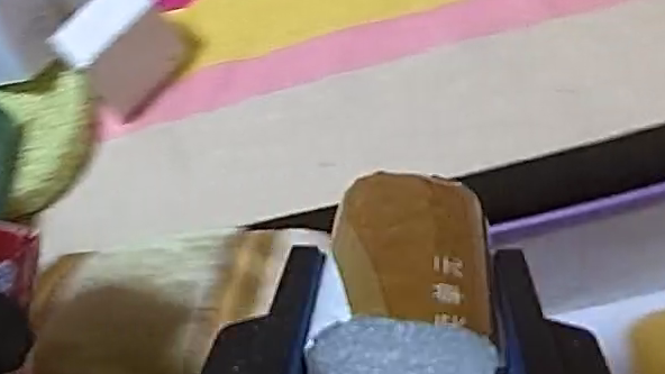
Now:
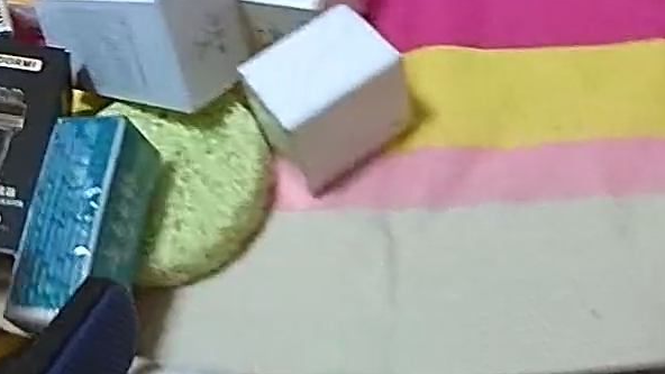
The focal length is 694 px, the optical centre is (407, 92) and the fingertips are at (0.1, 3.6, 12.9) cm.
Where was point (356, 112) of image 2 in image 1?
[132, 52]
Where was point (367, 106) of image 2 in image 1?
[140, 46]
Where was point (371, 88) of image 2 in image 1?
[134, 32]
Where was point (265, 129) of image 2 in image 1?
[84, 82]
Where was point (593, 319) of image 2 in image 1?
[323, 168]
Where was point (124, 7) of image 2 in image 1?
out of view
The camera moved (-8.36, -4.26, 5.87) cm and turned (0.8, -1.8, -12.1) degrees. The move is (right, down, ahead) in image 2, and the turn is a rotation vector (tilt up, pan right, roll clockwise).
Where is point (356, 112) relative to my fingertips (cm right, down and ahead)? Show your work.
Match in image 1: (132, 52)
Lens distortion: too large to triangulate
Depth by eye: about 21.7 cm
Right of the camera = (x - centre x) * depth / focal length = (356 - 407) * 21.7 / 694 = -1.6 cm
Down from the camera = (y - centre y) * depth / focal length = (112 - 92) * 21.7 / 694 = 0.6 cm
From the fingertips = (right, down, depth) - fingertips = (-1.6, 0.6, 21.7) - (0.1, 3.6, 12.9) = (-1.7, -3.0, 8.8) cm
Would closing now pinch that exact spot? no
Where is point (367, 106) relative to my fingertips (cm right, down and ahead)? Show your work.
Match in image 1: (140, 46)
Lens distortion: too large to triangulate
Depth by eye: about 21.9 cm
Right of the camera = (x - centre x) * depth / focal length = (367 - 407) * 21.9 / 694 = -1.3 cm
Down from the camera = (y - centre y) * depth / focal length = (106 - 92) * 21.9 / 694 = 0.4 cm
From the fingertips = (right, down, depth) - fingertips = (-1.3, 0.4, 21.9) - (0.1, 3.6, 12.9) = (-1.4, -3.2, 9.0) cm
Would closing now pinch that exact spot? no
